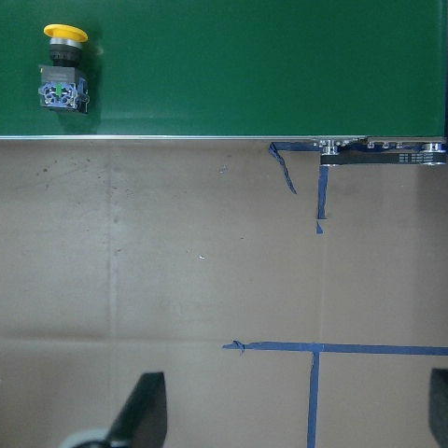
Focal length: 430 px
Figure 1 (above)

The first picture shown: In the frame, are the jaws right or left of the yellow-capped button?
Right
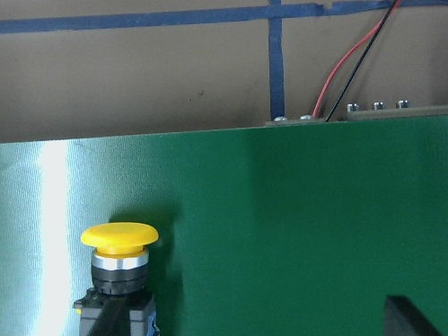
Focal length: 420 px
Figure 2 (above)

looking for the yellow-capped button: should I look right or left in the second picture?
Left
